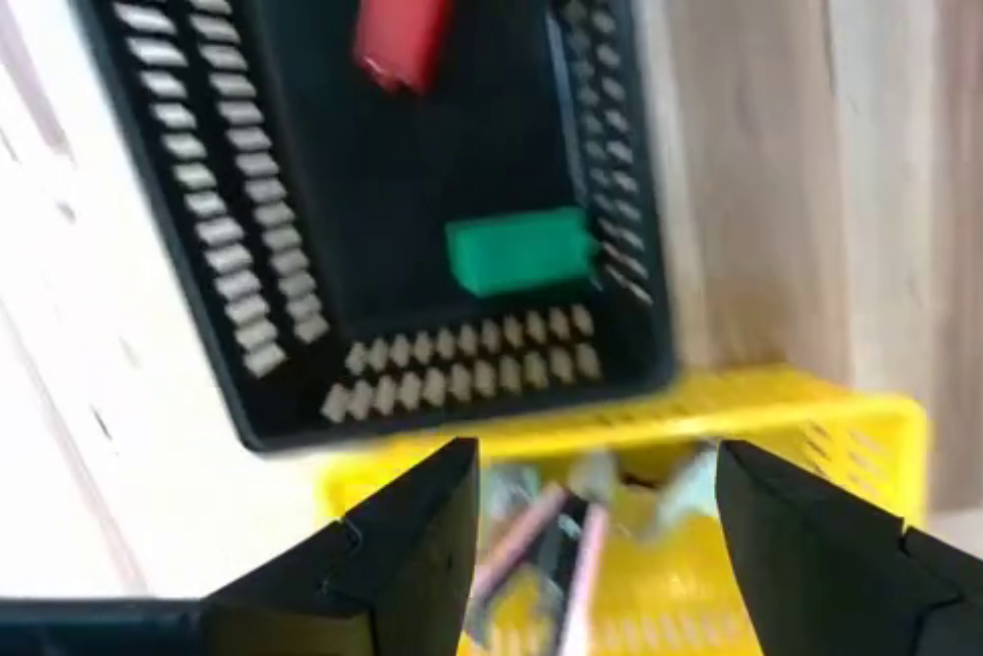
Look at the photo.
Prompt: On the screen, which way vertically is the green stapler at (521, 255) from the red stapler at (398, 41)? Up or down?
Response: down

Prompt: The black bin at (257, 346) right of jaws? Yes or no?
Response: No

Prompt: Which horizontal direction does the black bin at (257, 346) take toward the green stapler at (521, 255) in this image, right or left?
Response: right

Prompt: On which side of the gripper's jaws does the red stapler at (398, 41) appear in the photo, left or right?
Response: left

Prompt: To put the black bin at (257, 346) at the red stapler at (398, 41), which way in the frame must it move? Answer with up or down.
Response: up

